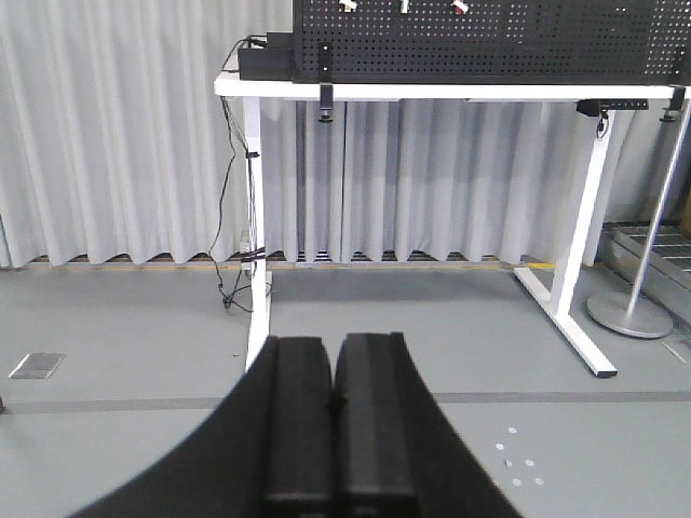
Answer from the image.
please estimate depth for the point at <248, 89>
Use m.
Approximately 1.227 metres.

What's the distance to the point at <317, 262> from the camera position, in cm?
About 221.3 centimetres.

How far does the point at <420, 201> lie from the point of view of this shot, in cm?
Maybe 216.9 centimetres.

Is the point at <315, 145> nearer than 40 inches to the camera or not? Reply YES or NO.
NO

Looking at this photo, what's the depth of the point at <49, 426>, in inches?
Approximately 53.5 inches.

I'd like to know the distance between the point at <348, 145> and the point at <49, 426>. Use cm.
roughly 129.7 centimetres

